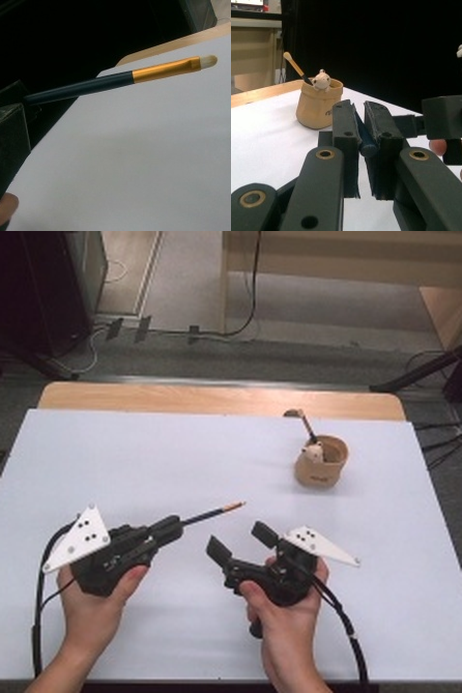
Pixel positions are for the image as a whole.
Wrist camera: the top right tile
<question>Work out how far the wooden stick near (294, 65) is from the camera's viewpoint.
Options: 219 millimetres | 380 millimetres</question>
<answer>380 millimetres</answer>
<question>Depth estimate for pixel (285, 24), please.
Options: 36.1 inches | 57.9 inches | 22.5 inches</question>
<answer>57.9 inches</answer>
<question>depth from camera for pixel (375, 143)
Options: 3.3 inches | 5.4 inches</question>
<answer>3.3 inches</answer>
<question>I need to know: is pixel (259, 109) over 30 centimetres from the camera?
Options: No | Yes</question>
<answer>Yes</answer>
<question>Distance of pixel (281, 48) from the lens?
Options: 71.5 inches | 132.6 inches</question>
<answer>71.5 inches</answer>
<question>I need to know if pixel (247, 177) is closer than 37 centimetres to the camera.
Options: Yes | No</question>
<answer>Yes</answer>
